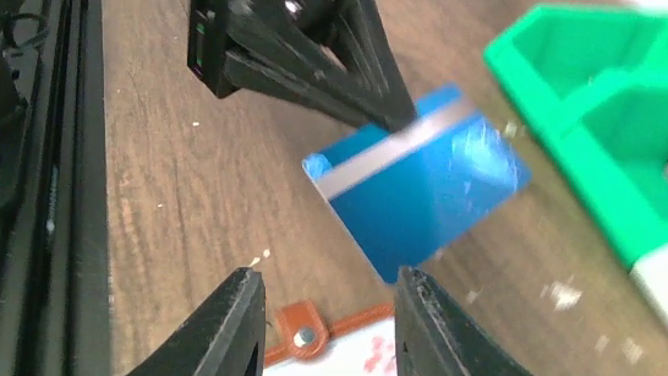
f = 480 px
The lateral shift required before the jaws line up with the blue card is 2.9 cm right.
